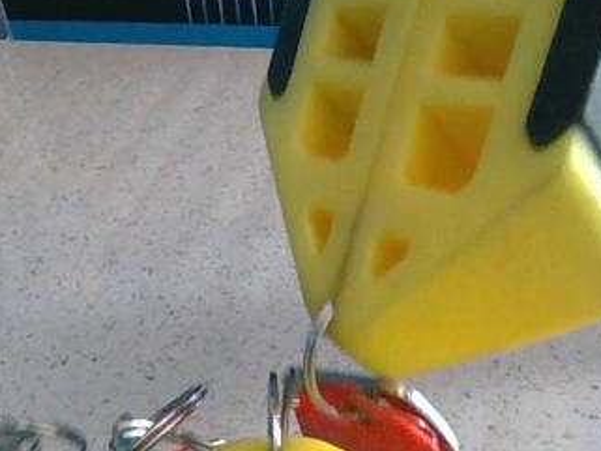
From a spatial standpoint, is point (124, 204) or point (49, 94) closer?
point (124, 204)

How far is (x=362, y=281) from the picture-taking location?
89 mm

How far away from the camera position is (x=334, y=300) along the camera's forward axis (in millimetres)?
92

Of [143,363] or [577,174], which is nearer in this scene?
[577,174]

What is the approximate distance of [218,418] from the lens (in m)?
0.367

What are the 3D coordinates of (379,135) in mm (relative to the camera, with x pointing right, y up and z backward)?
(10, 11, -91)

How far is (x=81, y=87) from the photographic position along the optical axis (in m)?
0.664

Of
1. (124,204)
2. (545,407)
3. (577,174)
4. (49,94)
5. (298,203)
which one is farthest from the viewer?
(49,94)

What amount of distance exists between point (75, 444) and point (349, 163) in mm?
285

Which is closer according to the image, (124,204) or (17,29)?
(124,204)

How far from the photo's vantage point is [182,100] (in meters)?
0.626

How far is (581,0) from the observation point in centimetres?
7.5

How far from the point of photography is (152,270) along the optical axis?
18.05 inches

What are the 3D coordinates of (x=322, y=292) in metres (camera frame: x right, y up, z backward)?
(0.003, -0.009, -0.094)

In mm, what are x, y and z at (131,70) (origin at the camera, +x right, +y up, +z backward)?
(-160, 147, -680)

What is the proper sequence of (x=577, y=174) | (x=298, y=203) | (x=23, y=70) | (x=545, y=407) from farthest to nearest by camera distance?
1. (x=23, y=70)
2. (x=545, y=407)
3. (x=298, y=203)
4. (x=577, y=174)

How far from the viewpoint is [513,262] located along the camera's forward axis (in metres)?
0.084

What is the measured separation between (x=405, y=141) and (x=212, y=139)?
1.625 ft

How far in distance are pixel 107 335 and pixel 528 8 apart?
0.374 meters

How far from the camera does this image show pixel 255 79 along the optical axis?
0.646m

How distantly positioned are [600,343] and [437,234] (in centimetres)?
34.1
